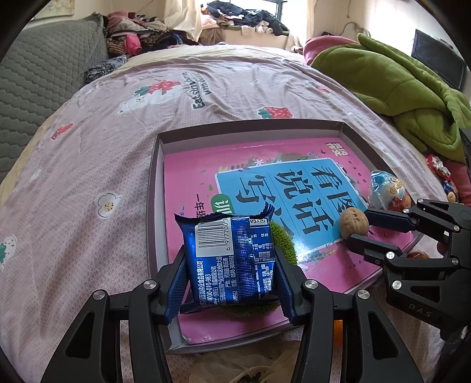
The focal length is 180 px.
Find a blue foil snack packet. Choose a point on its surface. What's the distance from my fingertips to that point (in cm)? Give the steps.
Where the fingertips would meet: at (232, 249), depth ≈ 13.1 cm
Blue foil snack packet: at (229, 252), depth ≈ 10.0 cm
Ahead = object depth - fingertip depth = 10.0 - 13.1 = -3.1 cm
Right of the fingertips ≈ -0.1 cm
Down from the fingertips ≈ -0.7 cm
Total distance = sqrt(ahead^2 + right^2 + down^2) = sqrt((-3.1)^2 + (-0.1)^2 + (-0.7)^2) = 3.2 cm
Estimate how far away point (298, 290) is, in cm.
7.3
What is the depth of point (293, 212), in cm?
17.2
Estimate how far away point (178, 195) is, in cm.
18.1
